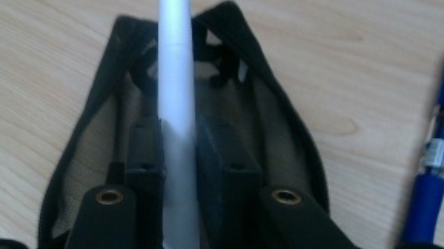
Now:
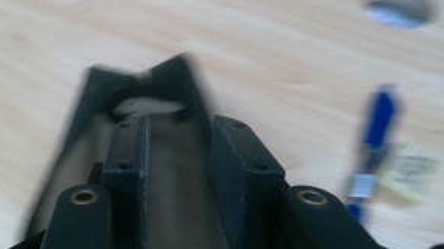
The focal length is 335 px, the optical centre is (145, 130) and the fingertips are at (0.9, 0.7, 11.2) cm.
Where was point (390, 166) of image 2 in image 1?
out of view
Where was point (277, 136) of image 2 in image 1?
[329, 97]
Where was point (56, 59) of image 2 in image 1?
[76, 16]
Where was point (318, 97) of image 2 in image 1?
[377, 55]
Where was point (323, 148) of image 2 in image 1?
[384, 111]
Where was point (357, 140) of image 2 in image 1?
[425, 103]
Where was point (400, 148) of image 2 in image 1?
out of view
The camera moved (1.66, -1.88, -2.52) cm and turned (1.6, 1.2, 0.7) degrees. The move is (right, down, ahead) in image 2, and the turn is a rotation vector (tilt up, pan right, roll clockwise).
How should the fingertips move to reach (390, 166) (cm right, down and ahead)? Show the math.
Match in image 1: out of view, so can't triangulate
Estimated depth ≈ 19.6 cm
Right of the camera ≈ 14.5 cm
Down from the camera ≈ 2.2 cm
From the fingertips = (right, down, depth) − fingertips = (14.5, 2.2, 19.6) − (0.9, 0.7, 11.2) = (13.6, 1.5, 8.4) cm
Would the fingertips close on that exact spot? no
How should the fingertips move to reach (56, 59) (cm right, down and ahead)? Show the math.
Match in image 1: (76, 16)
Lens distortion: small
With the camera's turn undone = (76, 16) rotated by (-1.6, -1.2, -0.7) degrees = (68, 27)
Shift in y = 27 − 59 = -32 px
Pixels from centre = 27 − 130 = -103 px
Depth = (focal length × move down − pixels from centre × move ahead) ÷ shift = (335 × (-1.88) − (-103) × (-2.52)) ÷ (-32) = (-629.8 − 259.56) ÷ (-32) = -889.36 ÷ (-32) = 27.8 cm
Right of the camera = (x − centre x) × depth ÷ focal length = (56 − 145) × 27.8 ÷ 335 = -7.4 cm
Down from the camera = (y − centre y) × depth ÷ focal length = (59 − 130) × 27.8 ÷ 335 = -5.9 cm
From the fingertips = (right, down, depth) − fingertips = (-7.4, -5.9, 27.8) − (0.9, 0.7, 11.2) = (-8.3, -6.6, 16.6) cm
Would the fingertips close on that exact spot? no
